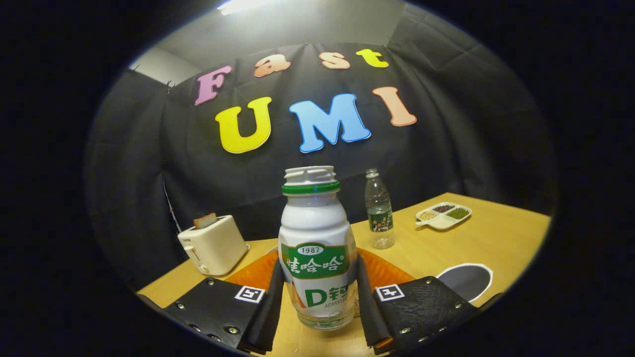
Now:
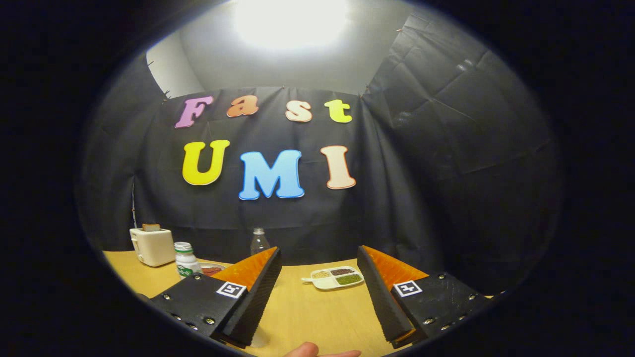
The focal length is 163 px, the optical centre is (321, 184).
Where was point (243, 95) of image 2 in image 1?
[266, 57]
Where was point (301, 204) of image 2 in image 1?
[371, 146]
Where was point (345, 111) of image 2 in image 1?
[379, 58]
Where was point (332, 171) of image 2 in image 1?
[391, 109]
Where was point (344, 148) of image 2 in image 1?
[394, 89]
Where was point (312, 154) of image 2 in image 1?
[365, 96]
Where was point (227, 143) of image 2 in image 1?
[268, 99]
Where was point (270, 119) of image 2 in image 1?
[307, 70]
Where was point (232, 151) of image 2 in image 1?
[276, 107]
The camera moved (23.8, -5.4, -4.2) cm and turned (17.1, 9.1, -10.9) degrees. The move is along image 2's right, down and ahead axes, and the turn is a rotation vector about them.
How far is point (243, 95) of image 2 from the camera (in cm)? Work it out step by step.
Same point in image 1: (266, 57)
Lens distortion: too large to triangulate
Depth ≈ 94.9 cm
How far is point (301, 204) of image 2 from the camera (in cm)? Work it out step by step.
Same point in image 1: (371, 146)
Lens distortion: too large to triangulate
Depth ≈ 82.0 cm
